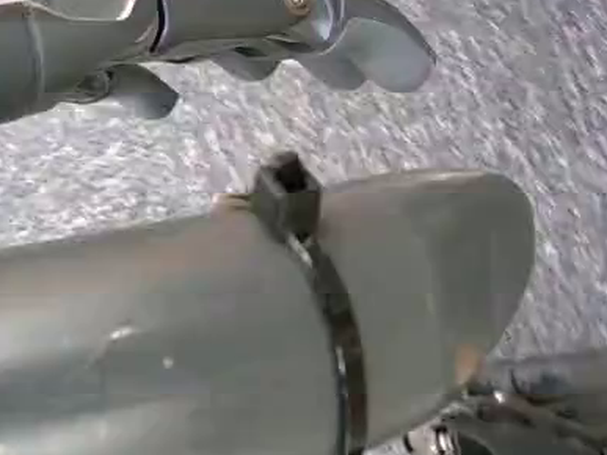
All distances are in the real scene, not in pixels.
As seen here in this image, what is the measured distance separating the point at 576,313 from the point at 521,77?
202 mm

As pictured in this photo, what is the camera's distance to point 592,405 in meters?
0.54

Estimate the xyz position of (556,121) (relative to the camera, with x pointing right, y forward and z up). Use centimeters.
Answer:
(20.8, 57.3, 8.7)

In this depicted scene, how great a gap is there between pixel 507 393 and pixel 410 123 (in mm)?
253

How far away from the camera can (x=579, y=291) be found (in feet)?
1.85

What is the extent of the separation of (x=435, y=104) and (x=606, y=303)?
0.22 metres

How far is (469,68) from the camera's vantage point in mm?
605

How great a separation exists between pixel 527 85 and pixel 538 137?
0.04 meters

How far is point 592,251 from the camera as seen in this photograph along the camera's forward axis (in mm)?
560

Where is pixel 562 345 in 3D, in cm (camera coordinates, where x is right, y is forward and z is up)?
(21.4, 57.0, -9.9)

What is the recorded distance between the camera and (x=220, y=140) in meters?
0.73

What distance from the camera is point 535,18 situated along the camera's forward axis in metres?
0.58

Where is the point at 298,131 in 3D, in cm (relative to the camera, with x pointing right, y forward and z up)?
(-0.6, 68.5, 9.7)

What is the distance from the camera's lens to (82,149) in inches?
32.35

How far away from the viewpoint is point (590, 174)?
0.56 m

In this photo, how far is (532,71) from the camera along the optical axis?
581mm
